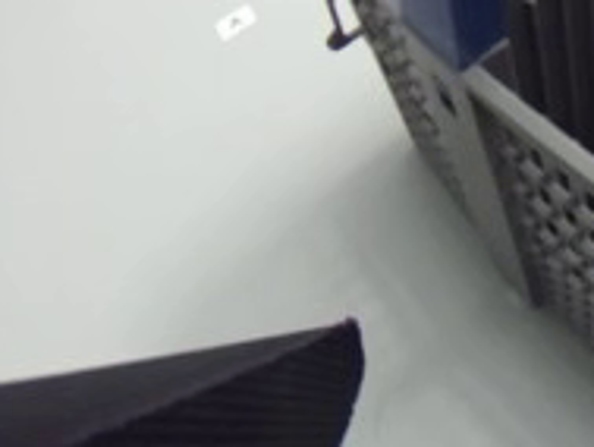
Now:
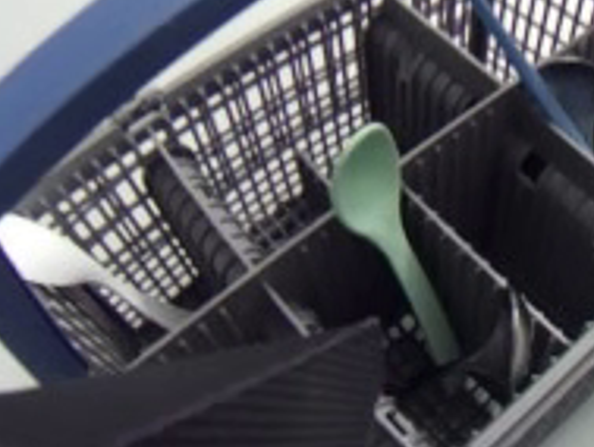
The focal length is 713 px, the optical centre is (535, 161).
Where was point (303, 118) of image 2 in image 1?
out of view
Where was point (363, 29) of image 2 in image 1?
out of view
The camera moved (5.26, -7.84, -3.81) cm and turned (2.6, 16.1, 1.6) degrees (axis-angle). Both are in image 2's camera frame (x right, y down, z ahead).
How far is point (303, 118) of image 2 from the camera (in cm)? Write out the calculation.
Same point in image 1: out of view, so can't triangulate
Estimated depth ≈ 27.1 cm
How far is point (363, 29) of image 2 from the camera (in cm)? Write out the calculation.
Same point in image 1: out of view, so can't triangulate
Estimated depth ≈ 26.2 cm
